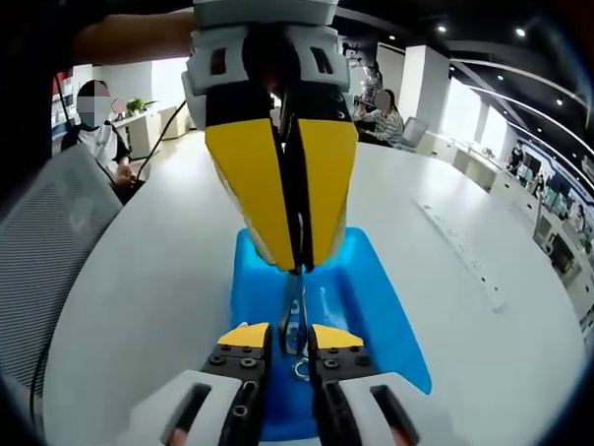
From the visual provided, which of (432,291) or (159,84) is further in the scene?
(159,84)

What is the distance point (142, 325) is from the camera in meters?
0.14

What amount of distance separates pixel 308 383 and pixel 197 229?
22.5 centimetres

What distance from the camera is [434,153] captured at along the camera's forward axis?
2.90 metres

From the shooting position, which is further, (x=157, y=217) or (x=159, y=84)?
(x=159, y=84)

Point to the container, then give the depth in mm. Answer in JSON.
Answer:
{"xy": [375, 306], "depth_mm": 159}

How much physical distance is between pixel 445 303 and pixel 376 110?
218.5 centimetres

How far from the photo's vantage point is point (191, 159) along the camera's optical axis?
1.539 feet

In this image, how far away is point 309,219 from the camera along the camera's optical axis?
0.06m

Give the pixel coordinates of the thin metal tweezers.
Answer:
(293, 317)

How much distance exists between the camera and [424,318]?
6.91 inches

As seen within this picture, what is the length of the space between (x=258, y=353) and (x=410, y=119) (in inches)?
105.28

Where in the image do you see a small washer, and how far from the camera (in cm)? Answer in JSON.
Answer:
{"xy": [298, 366], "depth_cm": 13.4}

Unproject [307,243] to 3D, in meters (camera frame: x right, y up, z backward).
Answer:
(0.003, -0.006, -0.063)

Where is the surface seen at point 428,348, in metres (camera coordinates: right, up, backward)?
(0.131, -0.121, -0.147)

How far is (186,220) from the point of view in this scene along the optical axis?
27.0 cm

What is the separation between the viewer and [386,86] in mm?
3222

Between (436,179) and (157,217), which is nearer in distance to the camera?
(157,217)

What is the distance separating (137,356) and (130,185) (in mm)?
882

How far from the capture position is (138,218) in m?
0.26
